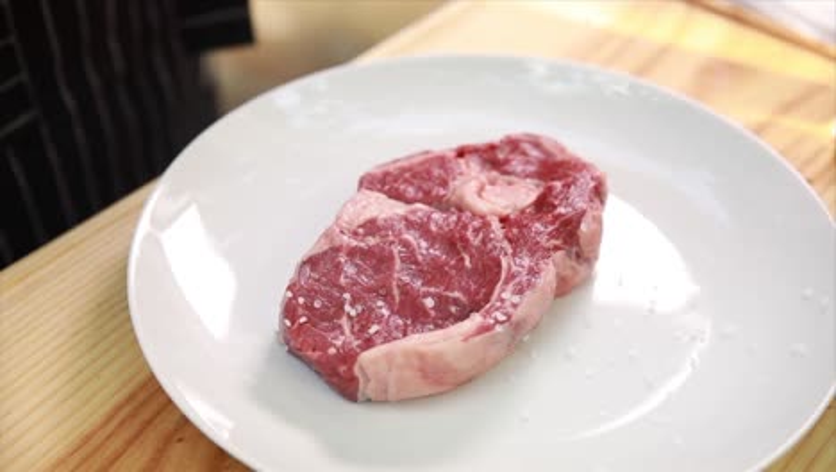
### Judging from the image, how far is the spot at (420, 406) from the raw steak near (442, 267) (centimeters)? Roughly is fine. Answer in JSON.
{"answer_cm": 6}

### What depth does the camera see the raw steak at (centimeters)? Roughly is fine. Answer in JSON.
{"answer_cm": 56}

### Compute the depth of the spot at (726, 369) in camera coordinates. Use centimeters. Roughly is fine. Answer in JSON.
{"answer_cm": 54}

### Camera distance of the spot at (581, 263) (centimeters)? Roughly is fine. Answer in JSON.
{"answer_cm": 57}

### Camera-to-spot at (420, 406) range (centimeters)? Roughly is fine. Answer in JSON.
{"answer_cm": 53}

### How long would a straight line from the spot at (710, 317) to the spot at (726, 369) be (centimeters)? Roughly is fine. Answer in JSON.
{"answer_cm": 3}

